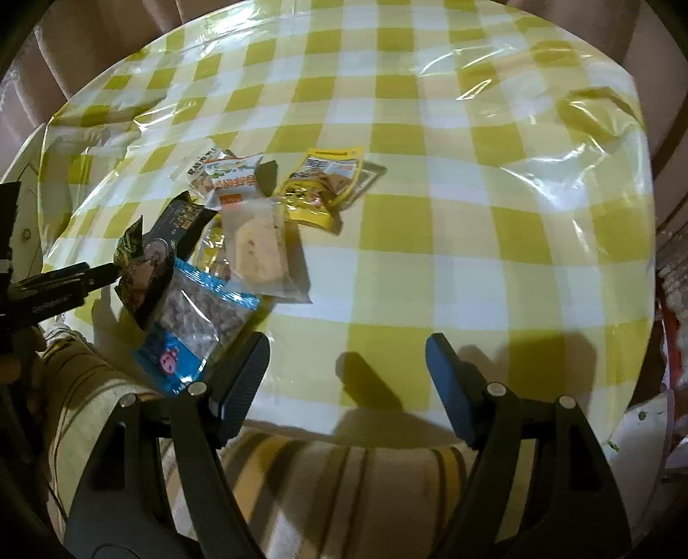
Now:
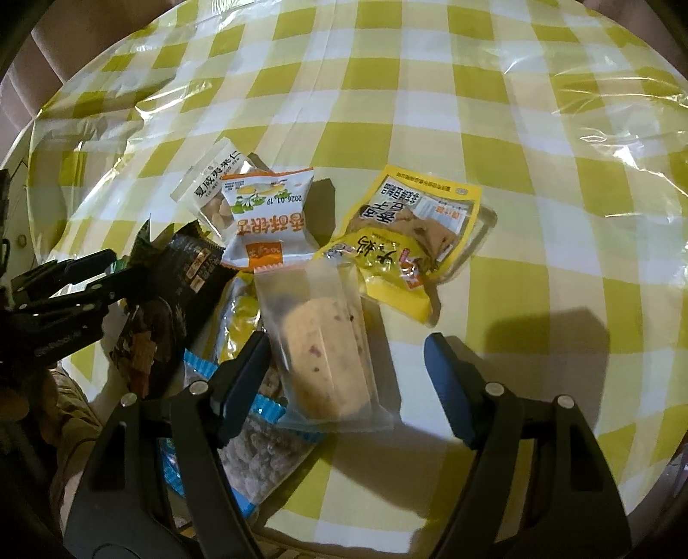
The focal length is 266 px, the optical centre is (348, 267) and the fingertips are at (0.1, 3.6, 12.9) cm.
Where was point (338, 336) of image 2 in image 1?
[266, 236]
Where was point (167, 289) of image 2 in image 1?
[165, 232]
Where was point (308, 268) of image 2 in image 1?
[253, 204]
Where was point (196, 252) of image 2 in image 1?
[187, 207]
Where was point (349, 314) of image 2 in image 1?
[274, 225]
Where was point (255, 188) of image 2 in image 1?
[226, 165]
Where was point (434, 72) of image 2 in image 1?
[360, 83]
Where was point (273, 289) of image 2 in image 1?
[231, 217]
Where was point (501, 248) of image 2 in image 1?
[389, 188]
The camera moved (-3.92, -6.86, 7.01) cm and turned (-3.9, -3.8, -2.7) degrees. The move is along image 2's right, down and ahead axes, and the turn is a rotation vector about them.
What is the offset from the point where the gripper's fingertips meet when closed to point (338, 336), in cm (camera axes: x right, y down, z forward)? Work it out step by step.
Match in image 1: (266, 236)
Lens distortion: small
Corrected for the turn = (266, 236) rotated by (3.9, 3.8, 2.7) degrees = (286, 215)
Parallax in y = 215 - 336 = -121 px
Pixels from centre = 215 - 267 = -52 px
Depth = (focal length · move down - pixels from centre · move ahead) / parallax = (266 · (-6.86) - (-52) · 7.01) / (-121) = (-1824.76 - (-364.52)) / (-121) = -1460.24 / (-121) = 12.1 cm
Right of the camera = (x - centre x) · depth / focal length = (338 - 348) · 12.1 / 266 = -0.5 cm
Down from the camera = (y - centre y) · depth / focal length = (336 - 267) · 12.1 / 266 = 3.1 cm
Offset = (right, down, depth) - fingertips = (-0.5, 3.1, 12.1) - (0.1, 3.6, 12.9) = (-0.6, -0.5, -0.8) cm
If I closed now, would that point be between the fingertips? yes
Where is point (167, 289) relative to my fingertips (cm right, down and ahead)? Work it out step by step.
Match in image 1: (165, 232)
Lens distortion: too large to triangulate
Estimated depth ≈ 14.1 cm
Right of the camera ≈ -11.6 cm
Down from the camera ≈ 1.4 cm
Offset = (right, down, depth) - fingertips = (-11.6, 1.4, 14.1) - (0.1, 3.6, 12.9) = (-11.7, -2.2, 1.2) cm
If I closed now, would that point be between the fingertips? no
